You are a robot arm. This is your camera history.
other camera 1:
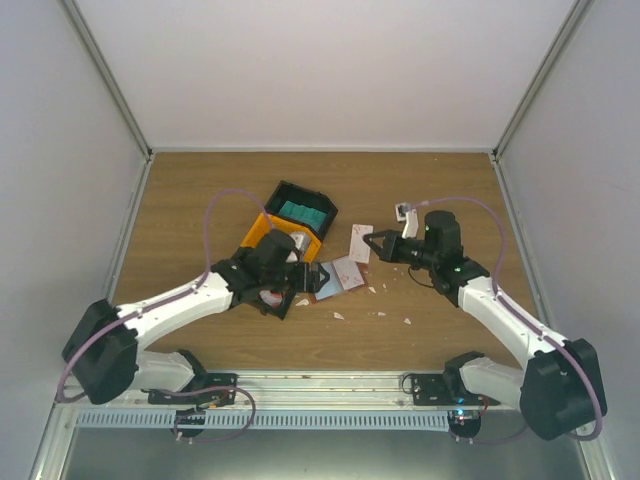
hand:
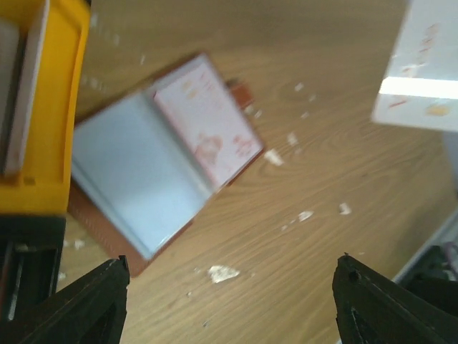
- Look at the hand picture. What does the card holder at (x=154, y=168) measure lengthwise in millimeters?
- around 154 millimetres
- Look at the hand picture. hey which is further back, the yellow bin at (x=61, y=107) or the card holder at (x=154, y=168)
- the card holder
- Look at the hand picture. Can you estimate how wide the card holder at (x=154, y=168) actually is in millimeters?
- around 98 millimetres
